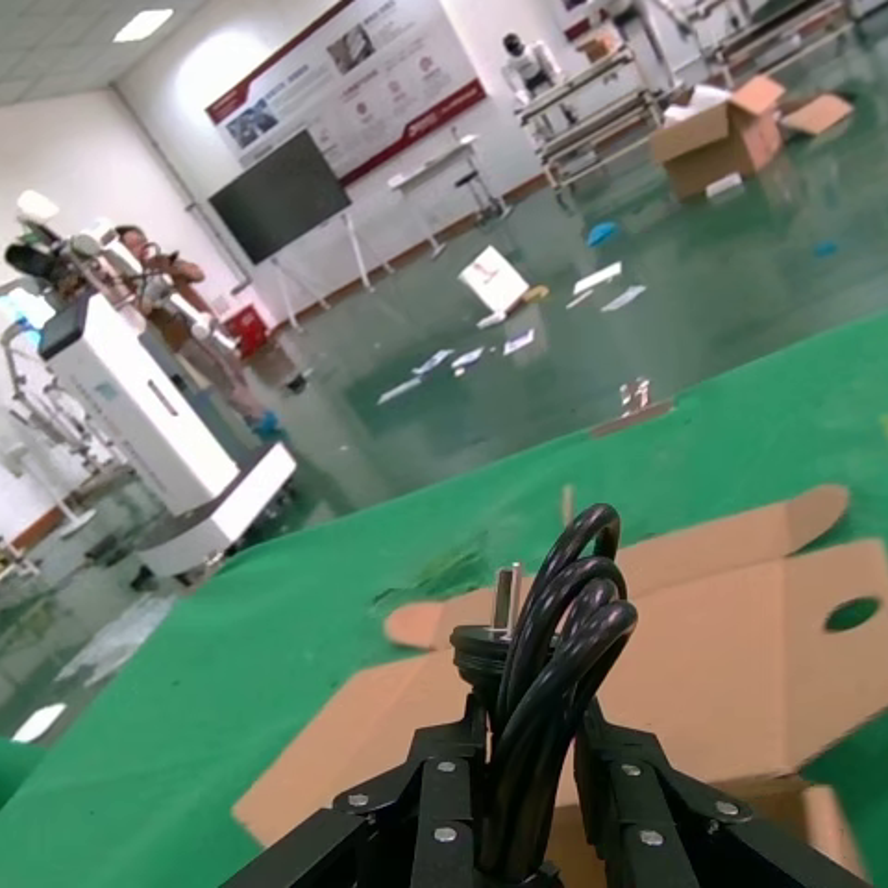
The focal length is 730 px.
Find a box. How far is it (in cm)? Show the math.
Pixel: (733, 137)
Endpoints: (710, 108), (747, 176)
Span in the image = sqrt((747 - 710)^2 + (176 - 108)^2) = 77 px
Physical span ≈ 39.4 cm
Distance = focal length * physical span / span in the image = 730 * 39.4 / 77 = 373.5 cm
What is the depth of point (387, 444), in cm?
340.6
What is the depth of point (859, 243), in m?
2.658
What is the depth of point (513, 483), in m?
0.624
